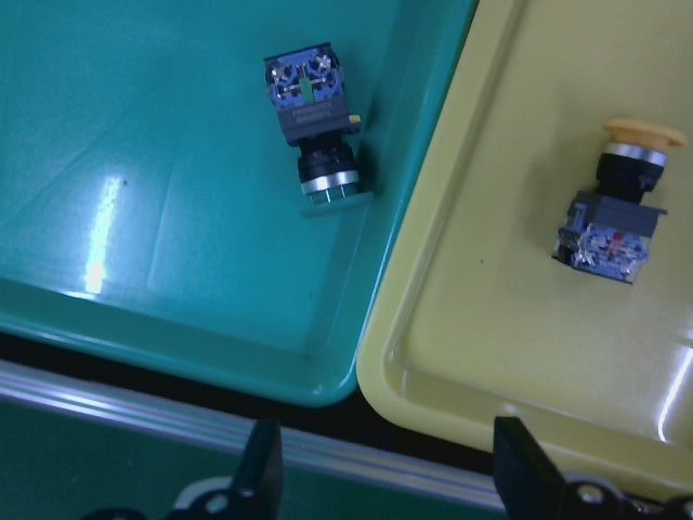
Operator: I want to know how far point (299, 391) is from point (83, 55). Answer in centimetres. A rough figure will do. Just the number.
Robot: 20
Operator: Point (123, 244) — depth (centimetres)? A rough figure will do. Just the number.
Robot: 27
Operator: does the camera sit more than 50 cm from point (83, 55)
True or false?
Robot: False
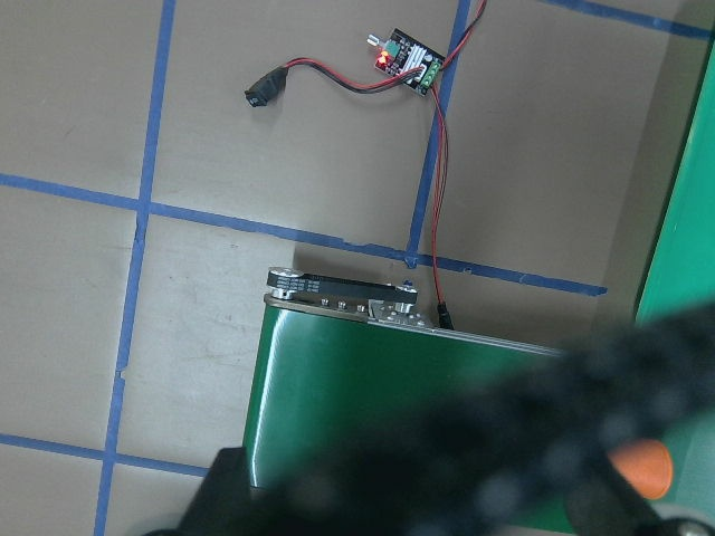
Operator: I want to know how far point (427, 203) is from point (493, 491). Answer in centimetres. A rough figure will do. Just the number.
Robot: 34
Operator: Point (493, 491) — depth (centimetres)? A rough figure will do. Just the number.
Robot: 15
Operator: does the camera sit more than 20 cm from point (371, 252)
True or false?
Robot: True
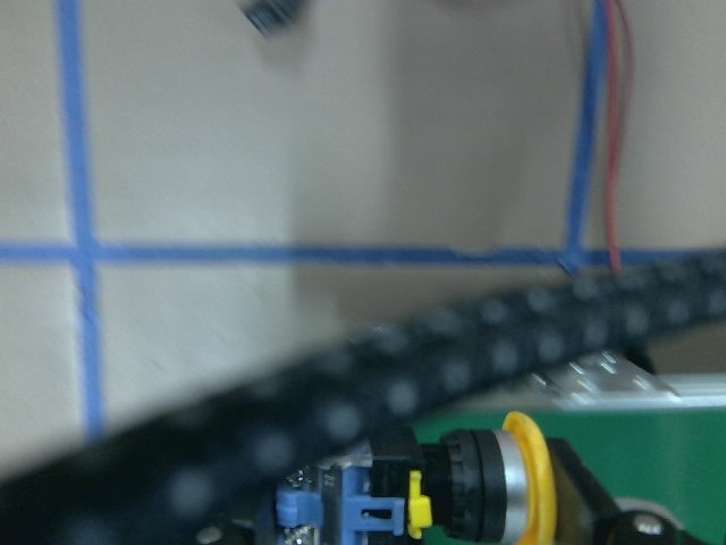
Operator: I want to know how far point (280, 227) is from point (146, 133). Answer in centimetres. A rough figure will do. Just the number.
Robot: 7
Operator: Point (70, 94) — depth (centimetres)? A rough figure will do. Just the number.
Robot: 23
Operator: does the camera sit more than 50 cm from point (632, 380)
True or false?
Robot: False
